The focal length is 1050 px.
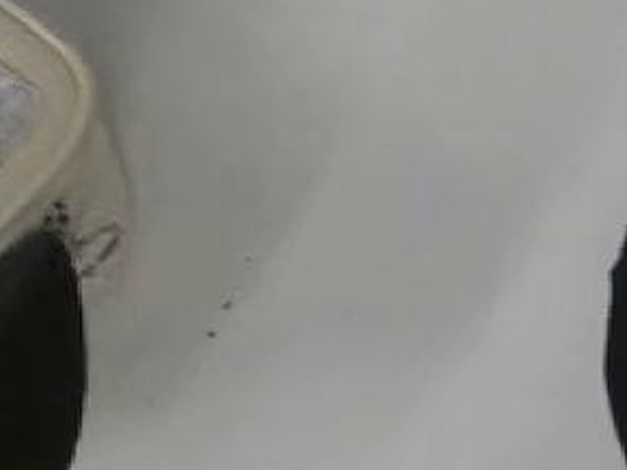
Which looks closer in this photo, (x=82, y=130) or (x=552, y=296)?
(x=82, y=130)

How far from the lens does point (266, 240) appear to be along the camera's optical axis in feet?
1.350

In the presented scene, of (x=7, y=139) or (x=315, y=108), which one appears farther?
(x=315, y=108)

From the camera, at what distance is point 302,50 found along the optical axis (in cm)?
43.0

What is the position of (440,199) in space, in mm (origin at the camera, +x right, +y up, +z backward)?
(50, 14, -415)

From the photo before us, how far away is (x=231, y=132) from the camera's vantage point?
42.2 cm

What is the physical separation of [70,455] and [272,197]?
297 mm

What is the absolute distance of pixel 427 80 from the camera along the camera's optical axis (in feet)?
1.399

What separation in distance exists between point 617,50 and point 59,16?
232mm

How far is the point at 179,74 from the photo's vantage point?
428 millimetres

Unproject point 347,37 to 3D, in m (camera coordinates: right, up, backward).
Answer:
(0.014, 0.081, -0.431)

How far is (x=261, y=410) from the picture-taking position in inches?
15.65

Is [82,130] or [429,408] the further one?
[429,408]

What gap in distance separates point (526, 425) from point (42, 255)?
31.0 centimetres

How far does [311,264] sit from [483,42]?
0.384 ft

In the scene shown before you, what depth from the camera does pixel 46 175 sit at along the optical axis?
0.927ft

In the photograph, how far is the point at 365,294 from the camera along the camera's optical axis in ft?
1.335

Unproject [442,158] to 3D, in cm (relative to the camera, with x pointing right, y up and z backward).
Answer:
(5.2, 3.0, -41.9)

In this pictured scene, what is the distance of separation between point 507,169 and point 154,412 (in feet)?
0.532

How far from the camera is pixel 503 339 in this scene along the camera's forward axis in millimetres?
403

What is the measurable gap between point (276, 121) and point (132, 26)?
0.240 feet
